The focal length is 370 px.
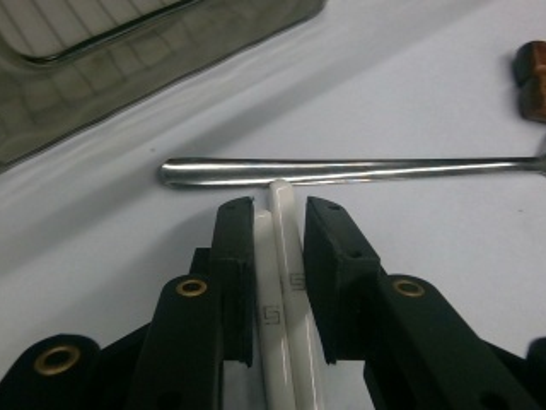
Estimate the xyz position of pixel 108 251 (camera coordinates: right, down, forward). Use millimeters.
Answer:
(-49, 14, 106)

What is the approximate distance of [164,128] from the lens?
0.124m

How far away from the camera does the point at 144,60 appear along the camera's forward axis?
0.363 ft

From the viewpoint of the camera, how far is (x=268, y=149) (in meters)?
0.127

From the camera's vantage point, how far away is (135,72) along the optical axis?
0.112m

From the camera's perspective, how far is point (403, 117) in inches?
5.52

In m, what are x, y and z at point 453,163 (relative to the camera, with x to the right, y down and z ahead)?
(0.063, -0.015, 0.135)

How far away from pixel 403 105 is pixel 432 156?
23mm

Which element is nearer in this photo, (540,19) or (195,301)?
(195,301)

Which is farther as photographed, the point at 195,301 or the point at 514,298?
the point at 514,298

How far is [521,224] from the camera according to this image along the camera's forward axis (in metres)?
0.131

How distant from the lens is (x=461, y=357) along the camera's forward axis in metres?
0.054

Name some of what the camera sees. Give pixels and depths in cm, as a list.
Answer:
- steel spoon (360, 169): 12.8 cm

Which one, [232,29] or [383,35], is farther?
[383,35]

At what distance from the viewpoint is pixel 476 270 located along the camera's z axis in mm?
122

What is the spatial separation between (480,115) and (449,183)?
3.4cm

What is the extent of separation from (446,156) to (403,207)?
1.10 inches

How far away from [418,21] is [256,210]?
0.117m
